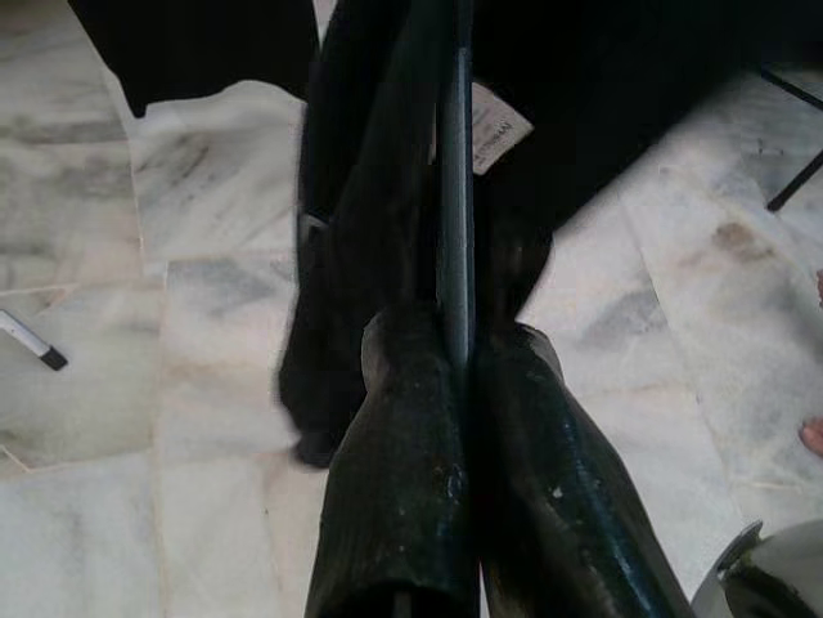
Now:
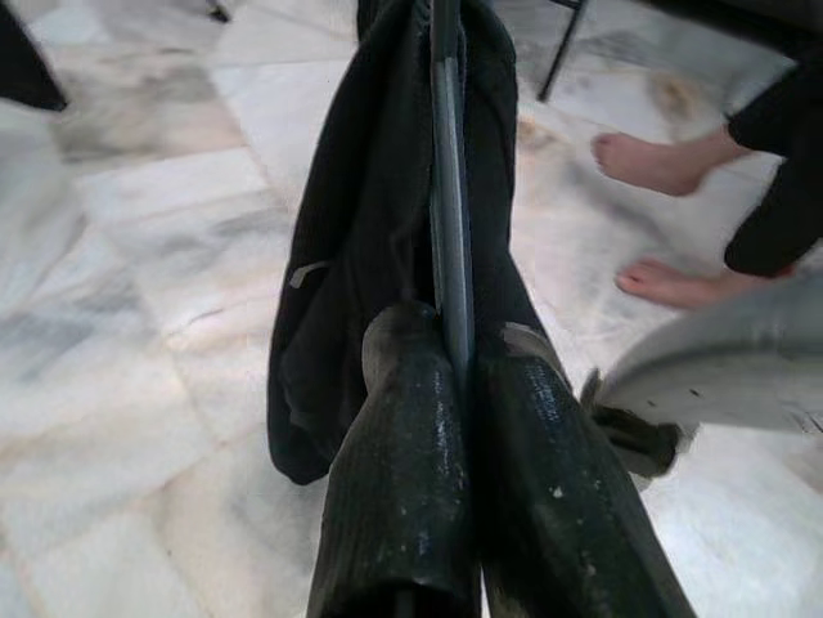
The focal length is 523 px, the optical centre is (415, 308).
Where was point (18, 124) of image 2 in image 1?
[282, 104]
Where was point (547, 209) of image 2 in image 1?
[740, 325]
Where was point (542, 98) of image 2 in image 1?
[772, 208]
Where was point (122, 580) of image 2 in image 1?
[222, 516]
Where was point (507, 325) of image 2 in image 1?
on the gripper
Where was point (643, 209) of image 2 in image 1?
out of view
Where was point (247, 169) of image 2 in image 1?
hidden
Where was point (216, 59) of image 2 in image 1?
hidden
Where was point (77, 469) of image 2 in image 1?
[223, 405]
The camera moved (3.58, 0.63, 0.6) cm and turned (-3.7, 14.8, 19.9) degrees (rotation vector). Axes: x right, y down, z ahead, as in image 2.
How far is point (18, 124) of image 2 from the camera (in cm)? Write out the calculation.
In image 1: (282, 104)
Lens distortion: small
Without the rotation = (282, 104) rotated by (3.7, -14.8, -19.9) degrees = (39, 128)
Shift in x = 39 - 18 = 21 px
Pixels from centre = 39 - 415 = -376 px
Depth = (focal length * move right - pixels from centre * move ahead) / shift = (523 * 3.58 - (-376) * 0.6) / 21 = (1872.34 - (-225.6)) / 21 = 2097.94 / 21 = 99.9 cm
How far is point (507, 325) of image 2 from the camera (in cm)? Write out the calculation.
In image 1: it moves with the camera, so can't triangulate
Estimated depth ≈ 8.6 cm
